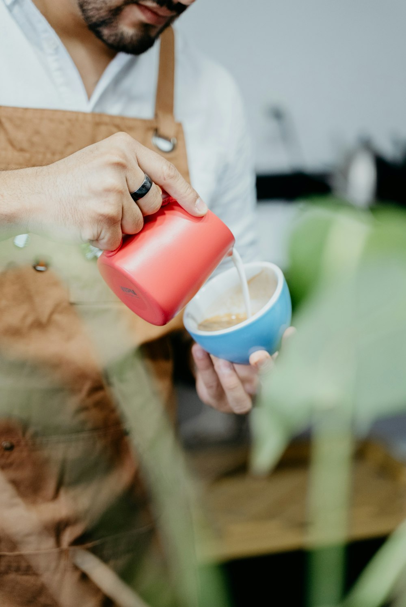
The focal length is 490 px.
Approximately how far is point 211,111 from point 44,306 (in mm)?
469

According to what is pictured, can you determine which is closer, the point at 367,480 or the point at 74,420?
the point at 74,420

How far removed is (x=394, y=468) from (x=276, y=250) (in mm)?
803

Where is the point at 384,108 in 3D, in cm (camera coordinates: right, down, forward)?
(62, -67, 167)

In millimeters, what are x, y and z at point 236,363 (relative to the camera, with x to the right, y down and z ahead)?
(46, 82, 662)

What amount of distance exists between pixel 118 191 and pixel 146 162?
56 mm

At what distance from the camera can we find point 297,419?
13.0 inches

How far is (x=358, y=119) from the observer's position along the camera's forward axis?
5.44ft

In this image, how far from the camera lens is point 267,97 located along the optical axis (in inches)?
62.1

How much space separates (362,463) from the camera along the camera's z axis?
1411 millimetres

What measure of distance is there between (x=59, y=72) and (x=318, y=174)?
1.08 meters

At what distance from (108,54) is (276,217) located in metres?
0.98

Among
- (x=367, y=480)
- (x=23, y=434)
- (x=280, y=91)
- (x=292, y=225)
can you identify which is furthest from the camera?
(x=280, y=91)

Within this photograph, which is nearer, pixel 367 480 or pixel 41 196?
pixel 41 196

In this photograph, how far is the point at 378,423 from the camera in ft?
5.99

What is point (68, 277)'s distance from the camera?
0.73 meters

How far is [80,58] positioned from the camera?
77cm

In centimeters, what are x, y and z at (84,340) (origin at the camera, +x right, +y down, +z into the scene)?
(-18, 6, 74)

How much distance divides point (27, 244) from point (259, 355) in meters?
0.37

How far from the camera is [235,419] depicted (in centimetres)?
165

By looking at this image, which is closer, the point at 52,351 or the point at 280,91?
the point at 52,351

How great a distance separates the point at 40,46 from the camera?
2.40 ft

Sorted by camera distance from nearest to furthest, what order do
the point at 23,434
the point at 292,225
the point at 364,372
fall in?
the point at 364,372, the point at 292,225, the point at 23,434
